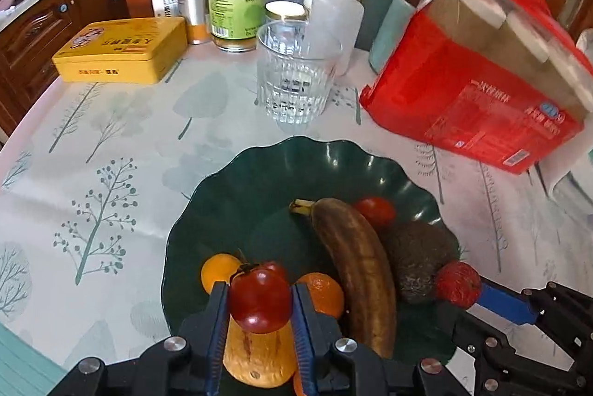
Question: Would a sleeve tailored to the yellow tin at pixel (134, 50) be too loose on the cherry tomato at pixel (260, 305)?
Answer: yes

Question: To move the yellow tin at pixel (134, 50) to the centre of the picture, should it be slid right or left?
Answer: right

Question: For a close-range photo scan at the same distance, which of the yellow tin at pixel (134, 50) or the cherry tomato at pixel (260, 305) would take fewer shots to cover completely?
Answer: the cherry tomato

